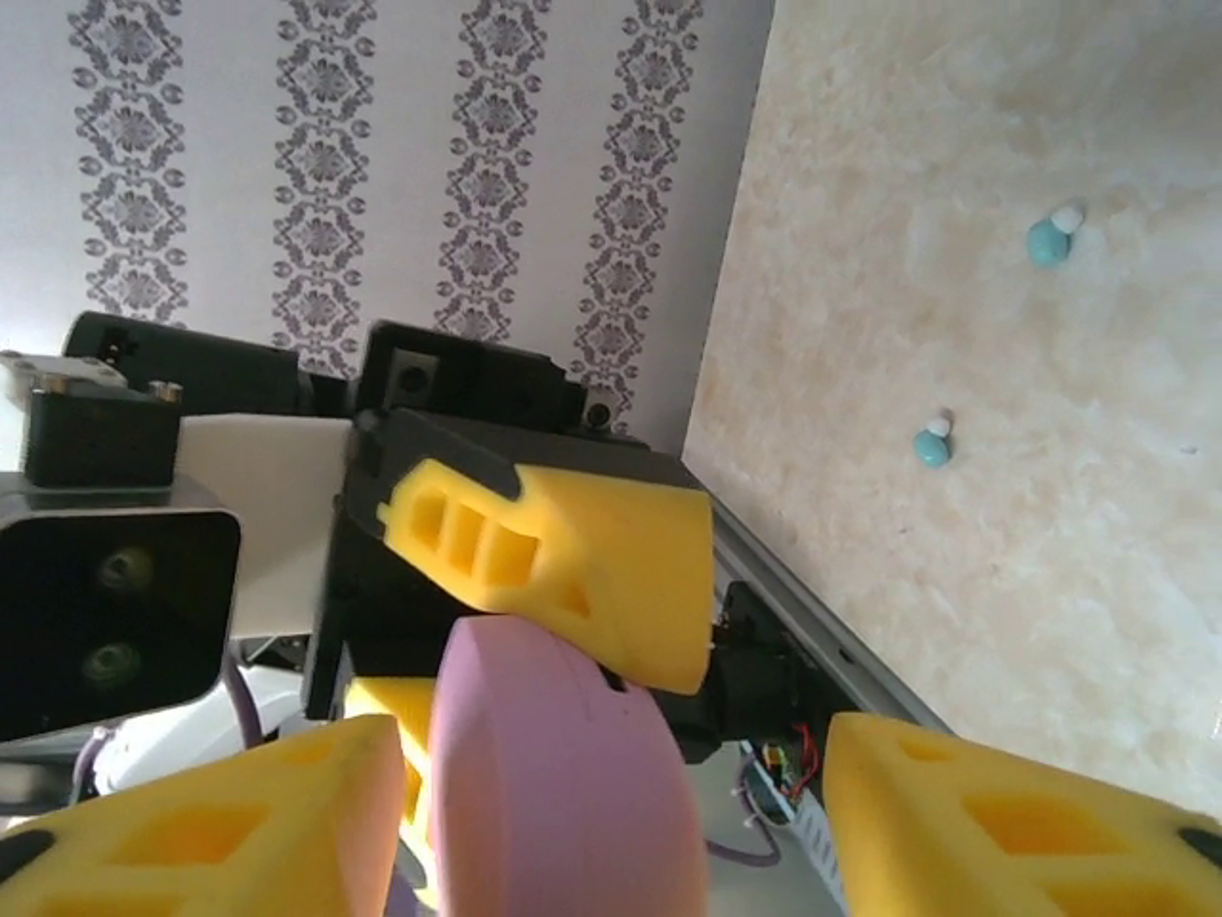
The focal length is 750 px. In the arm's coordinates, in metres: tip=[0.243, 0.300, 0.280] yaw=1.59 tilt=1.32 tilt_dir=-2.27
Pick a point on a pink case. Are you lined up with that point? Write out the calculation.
Pink case: pixel (566, 816)
Going straight down, the gripper lands at: (616, 750)
Error right in the picture ≈ 0.009 m, after correcting for the viewing angle (in raw pixels, the point is left of the landing spot)
Error up in the picture ≈ -0.006 m
Picture right, in the arm's axes = (cos(yaw), sin(yaw)) = (cos(1.59), sin(1.59)) = (-0.019, 1.000)
Picture up, in the arm's axes = (-sin(yaw), cos(yaw)) = (-1.000, -0.019)
Move = error right × picture right + error up × picture up = 0.009 × (-0.019, 1.000) + (-0.006) × (-1.000, -0.019) = (0.006, 0.009) m
Goal = tip + move = (0.243, 0.300) + (0.006, 0.009) = (0.249, 0.309) m
Distance to move = √(0.006² + 0.009²) = 0.011 m
Lined up (within 0.02 m)? 0.011 < 0.02, so yes
